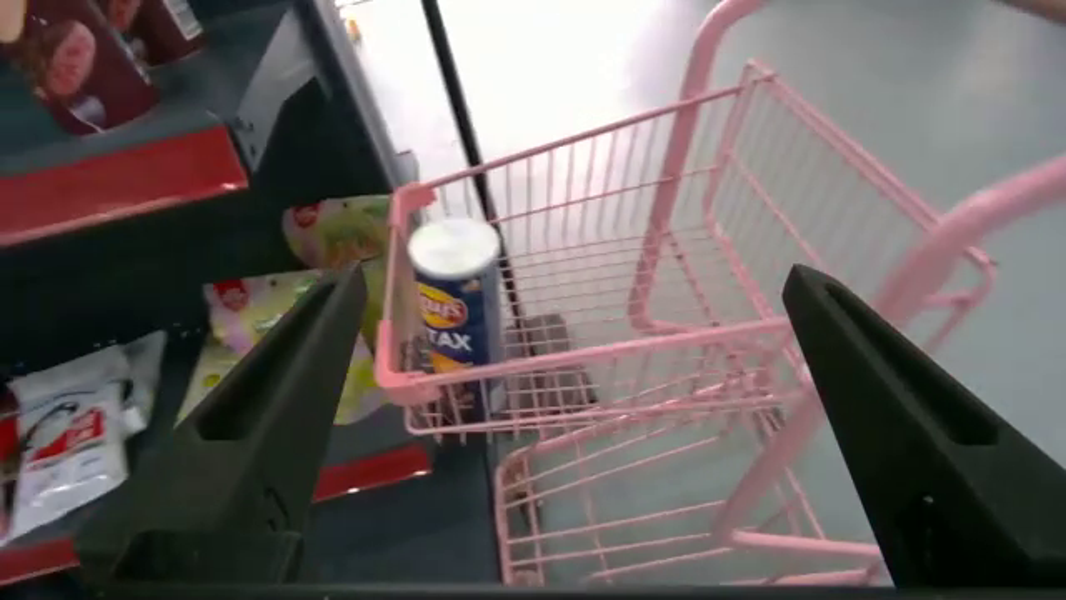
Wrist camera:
(1) If this photo were rotated 180 degrees, which would then sit nearer the bottom edge, the white lid or the red canister?
Solution: the red canister
(2) Suppose the white lid and the red canister swapped spots. In the image, which side of the red canister would the white lid then be on: left or right?
Solution: left
(3) Scanning the image from right to left, is the red canister passed before the white lid?
Solution: no
(4) With y measured upward from the image's bottom edge, is the y of the white lid greater than the y of the red canister?
Solution: no
